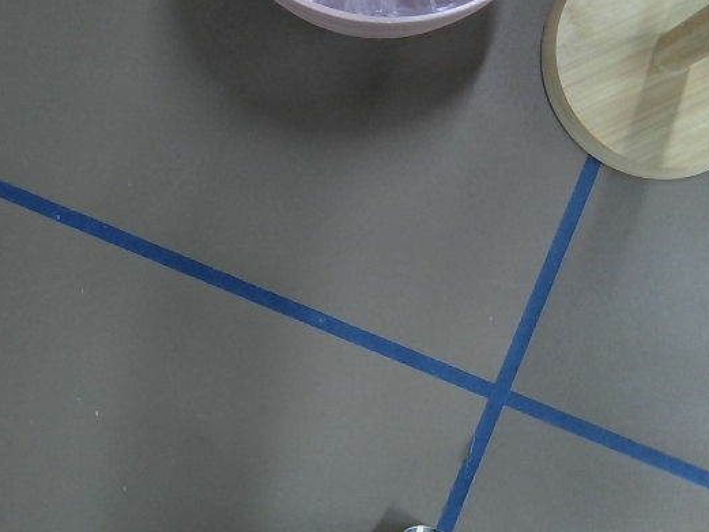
Give me the range from the camera to point (57,26).
A) 0.074m
B) 0.219m
C) 0.127m
D) 0.377m
=> D
Estimate the distance from the camera to point (589,453).
A) 0.697m
B) 0.216m
C) 1.251m
D) 0.388m
=> D
how far away is point (281,317) from the camera in this shot
A) 0.258m
B) 0.175m
C) 0.380m
=> C
